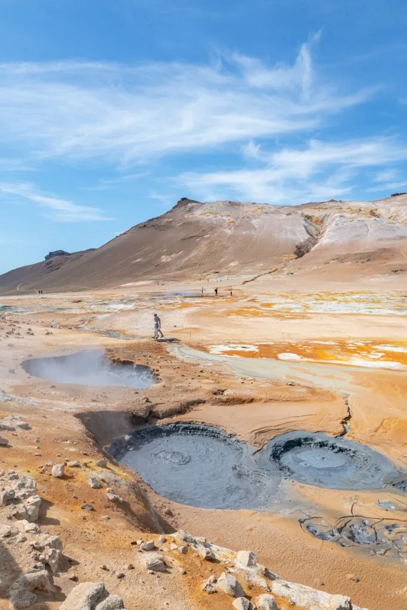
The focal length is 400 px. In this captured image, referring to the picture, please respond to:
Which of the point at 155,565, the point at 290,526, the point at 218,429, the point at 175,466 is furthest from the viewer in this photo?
the point at 218,429

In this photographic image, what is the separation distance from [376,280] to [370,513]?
54.3 m

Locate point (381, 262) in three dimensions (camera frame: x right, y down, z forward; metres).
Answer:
(28.15, -6.73, 63.94)

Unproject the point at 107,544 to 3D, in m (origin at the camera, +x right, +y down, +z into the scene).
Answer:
(-1.04, 2.59, 4.38)

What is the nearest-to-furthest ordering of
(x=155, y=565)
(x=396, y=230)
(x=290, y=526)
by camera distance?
(x=155, y=565)
(x=290, y=526)
(x=396, y=230)

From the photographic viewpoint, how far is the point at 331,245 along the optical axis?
77250 millimetres

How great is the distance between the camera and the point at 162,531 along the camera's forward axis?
19.3ft

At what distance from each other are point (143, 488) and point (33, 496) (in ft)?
7.53

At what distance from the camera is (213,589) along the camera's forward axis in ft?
12.2

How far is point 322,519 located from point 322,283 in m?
52.9

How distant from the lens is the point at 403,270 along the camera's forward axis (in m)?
58.0

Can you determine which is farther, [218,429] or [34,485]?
[218,429]

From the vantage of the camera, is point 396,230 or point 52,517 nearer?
point 52,517

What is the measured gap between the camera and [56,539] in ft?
13.3

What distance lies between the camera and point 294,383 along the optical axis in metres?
12.7

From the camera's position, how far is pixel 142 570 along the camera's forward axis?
3.90 meters

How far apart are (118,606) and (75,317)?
3051 centimetres

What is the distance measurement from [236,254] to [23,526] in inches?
3011

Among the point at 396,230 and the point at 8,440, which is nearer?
the point at 8,440

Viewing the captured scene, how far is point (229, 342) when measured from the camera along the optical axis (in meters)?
19.6

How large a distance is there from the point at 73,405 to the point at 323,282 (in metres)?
52.6

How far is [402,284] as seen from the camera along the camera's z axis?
5216cm

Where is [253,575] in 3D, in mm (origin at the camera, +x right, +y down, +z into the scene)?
(509, 2747, 4113)
